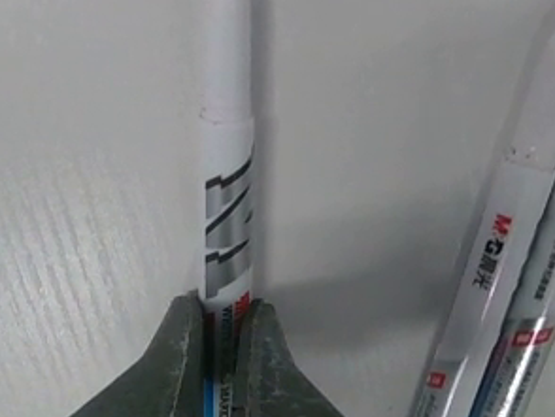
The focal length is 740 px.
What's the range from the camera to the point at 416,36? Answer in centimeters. 12.7 cm.
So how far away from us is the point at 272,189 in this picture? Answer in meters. 0.138 m.
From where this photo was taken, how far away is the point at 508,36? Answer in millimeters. 127 mm.
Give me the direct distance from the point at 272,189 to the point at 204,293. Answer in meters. 0.024 m.
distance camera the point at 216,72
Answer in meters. 0.127 m.
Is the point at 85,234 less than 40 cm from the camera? Yes.
